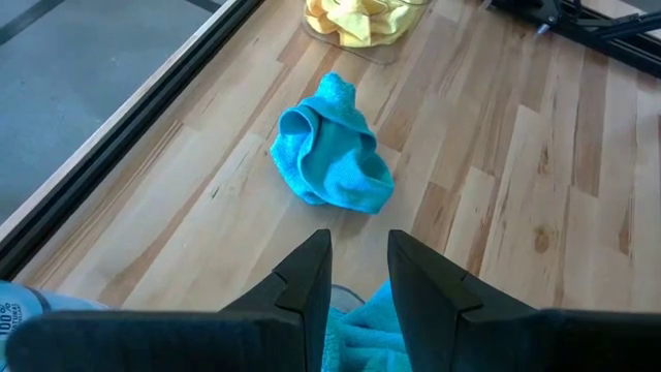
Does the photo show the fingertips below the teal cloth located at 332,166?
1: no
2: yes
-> 2
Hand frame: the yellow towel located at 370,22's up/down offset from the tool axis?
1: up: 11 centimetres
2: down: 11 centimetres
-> 1
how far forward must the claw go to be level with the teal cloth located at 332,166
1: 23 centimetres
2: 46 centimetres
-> 1
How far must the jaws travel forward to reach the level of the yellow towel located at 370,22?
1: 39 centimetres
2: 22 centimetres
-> 1
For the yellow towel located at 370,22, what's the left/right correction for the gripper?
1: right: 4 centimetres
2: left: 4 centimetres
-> 1
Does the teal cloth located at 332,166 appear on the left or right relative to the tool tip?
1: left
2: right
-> 1
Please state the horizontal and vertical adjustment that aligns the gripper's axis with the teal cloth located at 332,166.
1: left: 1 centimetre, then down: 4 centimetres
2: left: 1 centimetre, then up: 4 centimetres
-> 1
